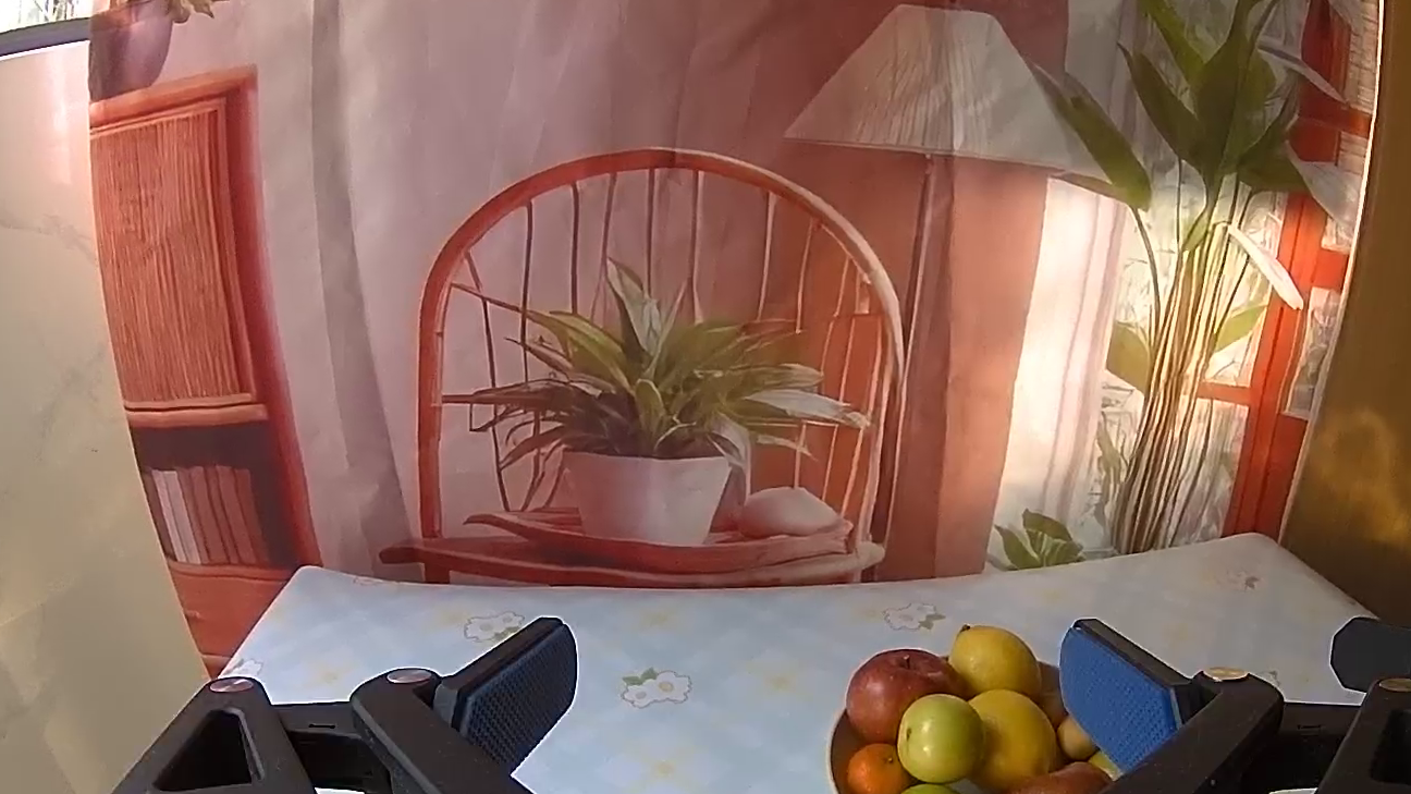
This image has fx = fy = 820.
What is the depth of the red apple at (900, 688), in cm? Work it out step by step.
Actual size ~ 6.2 cm
Edges: (850, 722), (944, 659)
Size in the image = sqrt((944 - 850)**2 + (722 - 659)**2) = 113 px
Depth = focal length * actual size / size in the image = 820 * 6.2 / 113 = 45.0 cm
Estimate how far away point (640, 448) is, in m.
0.64
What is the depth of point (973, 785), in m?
0.39
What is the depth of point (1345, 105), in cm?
62.2
